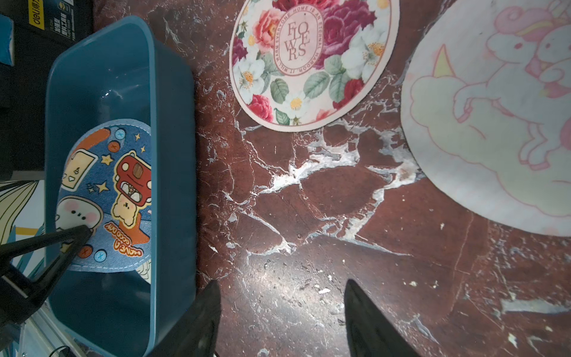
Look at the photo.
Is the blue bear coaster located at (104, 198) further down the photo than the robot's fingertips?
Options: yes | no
no
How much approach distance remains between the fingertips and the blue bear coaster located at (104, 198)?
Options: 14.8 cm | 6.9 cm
14.8 cm
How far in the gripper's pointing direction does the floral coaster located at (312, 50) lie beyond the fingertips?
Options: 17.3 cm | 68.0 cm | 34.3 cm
17.3 cm
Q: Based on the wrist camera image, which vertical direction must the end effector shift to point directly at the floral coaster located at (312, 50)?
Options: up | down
up
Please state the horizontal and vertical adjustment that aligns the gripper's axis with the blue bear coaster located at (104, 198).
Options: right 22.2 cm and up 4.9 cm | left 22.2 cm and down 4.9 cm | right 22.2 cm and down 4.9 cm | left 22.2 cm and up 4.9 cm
left 22.2 cm and down 4.9 cm
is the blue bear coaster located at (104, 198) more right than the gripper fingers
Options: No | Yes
No
